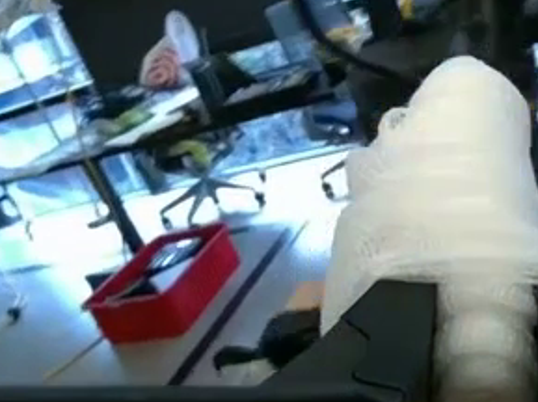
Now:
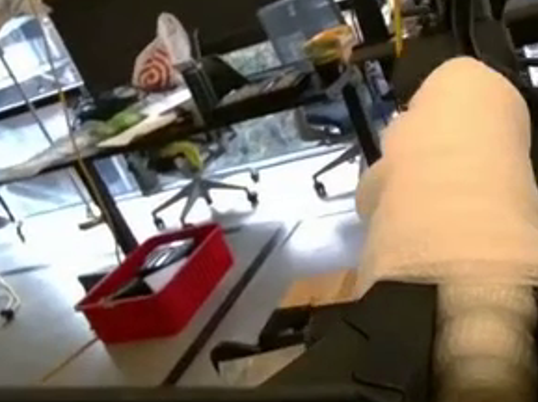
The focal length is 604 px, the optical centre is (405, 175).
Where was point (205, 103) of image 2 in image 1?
[212, 102]
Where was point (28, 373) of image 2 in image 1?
[34, 372]
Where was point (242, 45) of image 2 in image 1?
[250, 44]
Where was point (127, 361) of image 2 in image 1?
[132, 361]
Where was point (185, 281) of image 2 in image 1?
[191, 282]
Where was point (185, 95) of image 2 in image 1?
[192, 94]
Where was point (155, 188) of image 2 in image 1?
[162, 187]
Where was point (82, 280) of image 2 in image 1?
[89, 279]
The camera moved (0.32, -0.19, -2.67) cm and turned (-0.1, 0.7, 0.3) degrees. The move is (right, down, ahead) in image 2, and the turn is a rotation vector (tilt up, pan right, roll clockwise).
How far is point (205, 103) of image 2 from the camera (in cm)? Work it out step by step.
Same point in image 1: (212, 102)
Lens distortion: small
Corrected for the turn = (212, 102) rotated by (0.1, -0.7, -0.3) degrees = (203, 102)
Shift in x = 203 − 205 = -2 px, too small to triangulate
Depth by eye ≈ 210.5 cm
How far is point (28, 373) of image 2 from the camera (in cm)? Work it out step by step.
Same point in image 1: (34, 372)
Lens distortion: small
Corrected for the turn = (34, 372) rotated by (0.1, -0.7, -0.3) degrees = (25, 374)
Shift in x = 25 − 28 = -3 px, too small to triangulate
Depth by eye ≈ 249.1 cm
